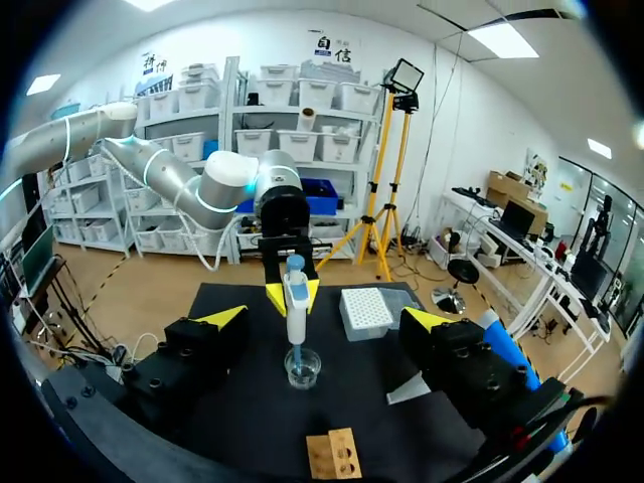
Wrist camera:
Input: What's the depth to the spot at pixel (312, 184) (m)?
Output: Approximately 2.06 meters.
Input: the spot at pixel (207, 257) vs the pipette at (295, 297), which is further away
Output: The spot at pixel (207, 257).
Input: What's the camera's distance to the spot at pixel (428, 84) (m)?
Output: Approximately 1.74 meters.
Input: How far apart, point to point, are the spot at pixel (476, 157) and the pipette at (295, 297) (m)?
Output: Approximately 3.12 meters.
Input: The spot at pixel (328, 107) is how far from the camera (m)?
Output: Approximately 1.40 meters.
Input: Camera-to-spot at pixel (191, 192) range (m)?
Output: Approximately 0.38 meters.
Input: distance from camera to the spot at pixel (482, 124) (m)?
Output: Approximately 2.00 meters.
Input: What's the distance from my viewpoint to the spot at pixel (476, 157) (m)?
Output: Approximately 2.23 meters.
